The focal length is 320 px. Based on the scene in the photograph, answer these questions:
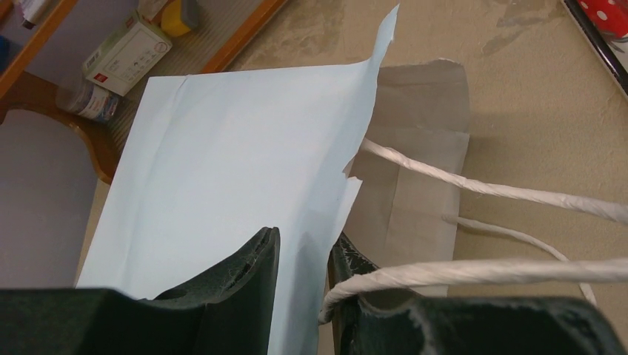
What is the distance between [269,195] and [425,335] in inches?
6.77

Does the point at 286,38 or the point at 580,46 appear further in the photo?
the point at 286,38

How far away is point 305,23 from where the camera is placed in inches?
14.73

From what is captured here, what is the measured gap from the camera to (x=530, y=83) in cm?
25.4

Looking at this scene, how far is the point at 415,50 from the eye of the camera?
0.30m

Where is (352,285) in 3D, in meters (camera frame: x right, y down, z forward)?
(0.008, 0.026, 0.080)

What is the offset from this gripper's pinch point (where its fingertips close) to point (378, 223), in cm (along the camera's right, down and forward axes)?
(5.9, 1.3, 12.9)

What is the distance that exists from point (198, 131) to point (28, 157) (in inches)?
14.10

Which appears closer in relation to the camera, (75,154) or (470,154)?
(470,154)

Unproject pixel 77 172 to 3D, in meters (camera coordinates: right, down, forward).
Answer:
(-0.370, -0.013, 0.484)

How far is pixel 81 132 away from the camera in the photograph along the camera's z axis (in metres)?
0.44

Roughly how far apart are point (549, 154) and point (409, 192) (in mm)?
106

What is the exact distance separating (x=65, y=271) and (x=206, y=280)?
1.722ft

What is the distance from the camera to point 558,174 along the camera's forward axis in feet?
0.76

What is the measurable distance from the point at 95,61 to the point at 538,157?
1.690ft

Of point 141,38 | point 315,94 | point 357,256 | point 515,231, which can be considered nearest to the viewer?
point 357,256

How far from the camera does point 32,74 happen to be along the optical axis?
1.415ft

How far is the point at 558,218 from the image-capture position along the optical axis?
0.23 metres

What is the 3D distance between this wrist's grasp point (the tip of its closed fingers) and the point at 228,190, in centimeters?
8.7

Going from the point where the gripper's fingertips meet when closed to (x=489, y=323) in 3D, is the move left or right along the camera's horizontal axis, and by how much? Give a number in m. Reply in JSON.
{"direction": "right", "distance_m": 0.024}

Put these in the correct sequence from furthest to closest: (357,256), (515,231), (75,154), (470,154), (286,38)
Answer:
(75,154)
(286,38)
(470,154)
(515,231)
(357,256)

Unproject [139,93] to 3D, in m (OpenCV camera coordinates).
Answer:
(-0.263, -0.128, 0.465)

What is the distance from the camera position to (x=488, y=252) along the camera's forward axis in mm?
238

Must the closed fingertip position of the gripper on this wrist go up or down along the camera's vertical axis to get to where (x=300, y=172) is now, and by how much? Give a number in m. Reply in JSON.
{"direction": "up", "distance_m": 0.029}

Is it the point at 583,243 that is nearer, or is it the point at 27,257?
the point at 583,243

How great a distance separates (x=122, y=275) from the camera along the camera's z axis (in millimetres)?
244
